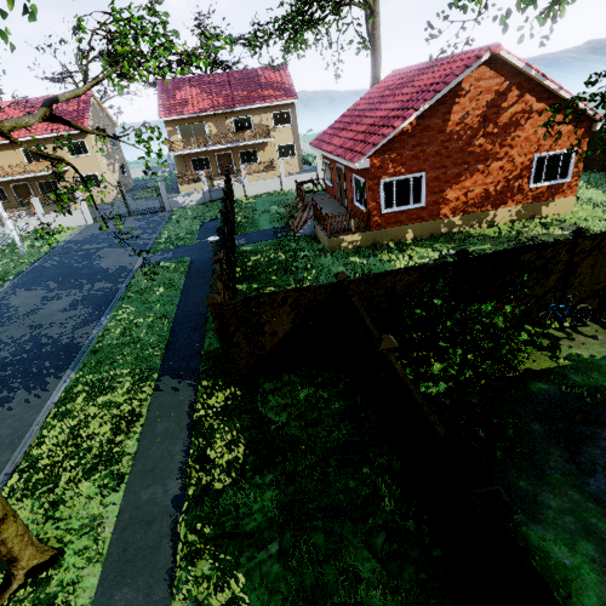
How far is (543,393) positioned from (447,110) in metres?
12.5

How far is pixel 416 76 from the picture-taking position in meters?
19.3

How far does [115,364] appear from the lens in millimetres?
11910

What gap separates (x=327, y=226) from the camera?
683 inches

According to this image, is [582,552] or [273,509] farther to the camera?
[273,509]

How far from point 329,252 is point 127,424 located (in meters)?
11.4

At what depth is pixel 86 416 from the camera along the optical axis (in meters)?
9.87

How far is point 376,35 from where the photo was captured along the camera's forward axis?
3482cm

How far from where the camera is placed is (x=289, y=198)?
30.5 m

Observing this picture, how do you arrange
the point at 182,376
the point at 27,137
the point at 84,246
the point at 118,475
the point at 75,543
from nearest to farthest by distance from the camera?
the point at 75,543 < the point at 118,475 < the point at 182,376 < the point at 84,246 < the point at 27,137

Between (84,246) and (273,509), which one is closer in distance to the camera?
(273,509)

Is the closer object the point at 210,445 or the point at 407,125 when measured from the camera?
the point at 210,445

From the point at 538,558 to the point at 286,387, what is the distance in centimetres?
585

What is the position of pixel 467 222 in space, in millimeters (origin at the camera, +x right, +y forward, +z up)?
(7632, 18248, 3657)

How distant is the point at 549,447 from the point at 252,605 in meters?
5.74

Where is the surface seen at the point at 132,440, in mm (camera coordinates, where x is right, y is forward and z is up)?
(-3915, 8753, -3193)

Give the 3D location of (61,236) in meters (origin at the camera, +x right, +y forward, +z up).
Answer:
(-18.05, 29.92, 4.79)

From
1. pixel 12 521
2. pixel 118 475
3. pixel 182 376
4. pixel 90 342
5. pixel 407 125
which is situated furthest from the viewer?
pixel 407 125

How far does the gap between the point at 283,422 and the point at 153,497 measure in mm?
2949

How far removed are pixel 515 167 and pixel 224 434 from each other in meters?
16.9

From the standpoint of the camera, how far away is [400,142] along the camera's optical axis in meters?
16.4

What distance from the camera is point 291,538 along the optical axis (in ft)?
19.6

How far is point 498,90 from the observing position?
52.9ft
